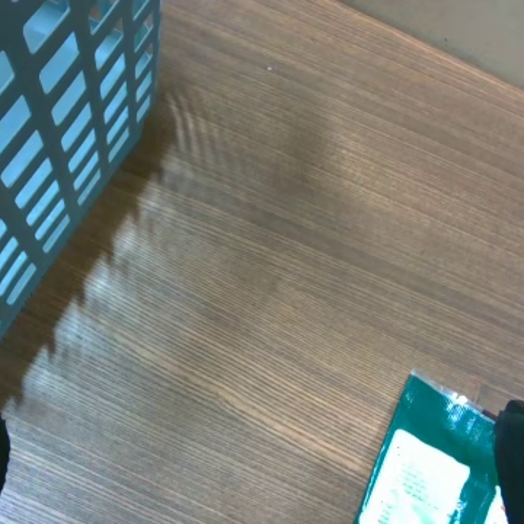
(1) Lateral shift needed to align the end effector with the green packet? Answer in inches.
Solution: 4.5 right
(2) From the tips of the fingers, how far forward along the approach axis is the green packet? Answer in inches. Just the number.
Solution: 5.5
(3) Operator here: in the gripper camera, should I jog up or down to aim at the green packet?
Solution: down
